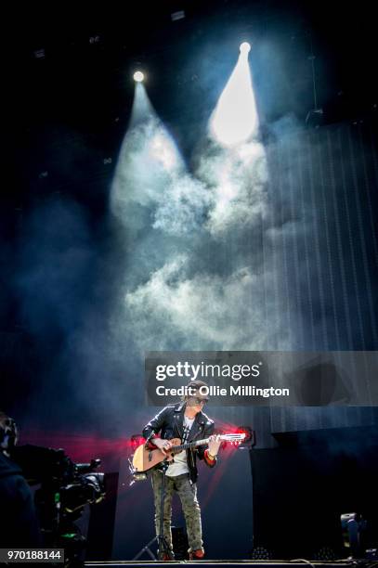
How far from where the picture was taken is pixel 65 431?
6836 mm

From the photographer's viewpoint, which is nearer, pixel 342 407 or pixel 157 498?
pixel 157 498

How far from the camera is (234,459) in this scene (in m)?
5.78

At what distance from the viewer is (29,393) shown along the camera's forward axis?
724cm

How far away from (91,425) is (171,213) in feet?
12.8

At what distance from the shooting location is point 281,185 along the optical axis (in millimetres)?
7035

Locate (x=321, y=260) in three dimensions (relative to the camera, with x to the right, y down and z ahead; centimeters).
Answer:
(204, -36, 643)

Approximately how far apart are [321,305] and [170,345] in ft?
8.13

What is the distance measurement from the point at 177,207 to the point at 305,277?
2.65 metres

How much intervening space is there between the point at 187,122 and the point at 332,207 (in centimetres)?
295

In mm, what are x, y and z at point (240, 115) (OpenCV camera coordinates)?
(877, -2895, 7176)

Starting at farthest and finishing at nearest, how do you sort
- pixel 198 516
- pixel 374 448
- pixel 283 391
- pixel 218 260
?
1. pixel 218 260
2. pixel 283 391
3. pixel 374 448
4. pixel 198 516

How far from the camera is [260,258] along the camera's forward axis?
22.7ft

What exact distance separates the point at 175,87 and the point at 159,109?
0.55m

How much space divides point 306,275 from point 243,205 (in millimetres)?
1701

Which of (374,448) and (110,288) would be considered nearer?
(374,448)

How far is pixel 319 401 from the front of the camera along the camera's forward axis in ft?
18.9

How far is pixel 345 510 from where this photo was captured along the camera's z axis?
4812 mm

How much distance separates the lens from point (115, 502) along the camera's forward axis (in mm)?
5949

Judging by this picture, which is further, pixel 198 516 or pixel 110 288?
pixel 110 288

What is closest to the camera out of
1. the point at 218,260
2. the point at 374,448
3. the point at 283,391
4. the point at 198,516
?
the point at 198,516

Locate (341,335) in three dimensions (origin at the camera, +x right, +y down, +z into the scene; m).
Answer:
(2.17, 0.73, 5.94)

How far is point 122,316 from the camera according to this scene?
7438 mm
